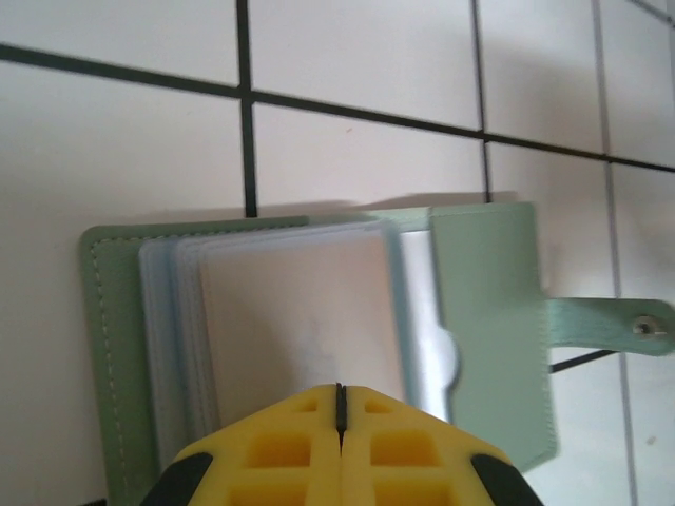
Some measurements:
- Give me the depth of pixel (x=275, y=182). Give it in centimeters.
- I'd say 11.9 centimeters.
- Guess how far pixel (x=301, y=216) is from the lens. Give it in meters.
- 0.117 meters.
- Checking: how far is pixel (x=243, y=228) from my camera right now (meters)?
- That's 0.110 meters.
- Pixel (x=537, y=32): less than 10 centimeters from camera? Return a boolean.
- False
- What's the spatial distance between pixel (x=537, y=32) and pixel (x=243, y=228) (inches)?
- Best guess: 6.8 inches.
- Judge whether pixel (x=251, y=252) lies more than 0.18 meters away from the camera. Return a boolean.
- False
